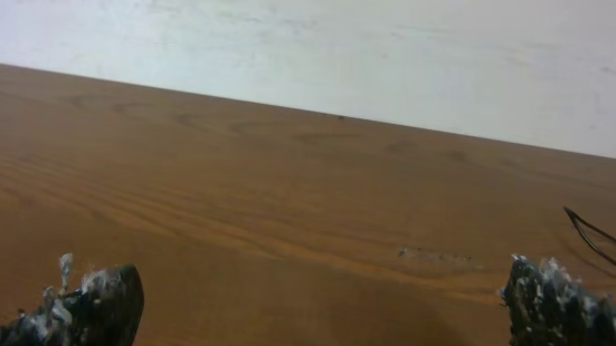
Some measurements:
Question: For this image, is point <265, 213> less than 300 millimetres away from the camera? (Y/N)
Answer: N.

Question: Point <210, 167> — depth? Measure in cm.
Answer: 45.4 centimetres.

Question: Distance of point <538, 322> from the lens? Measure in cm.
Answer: 8.0 centimetres.

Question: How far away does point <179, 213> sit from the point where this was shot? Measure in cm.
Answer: 37.8 centimetres.

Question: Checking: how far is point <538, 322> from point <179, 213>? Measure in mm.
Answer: 350 millimetres.

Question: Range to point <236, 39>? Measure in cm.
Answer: 59.2 centimetres.

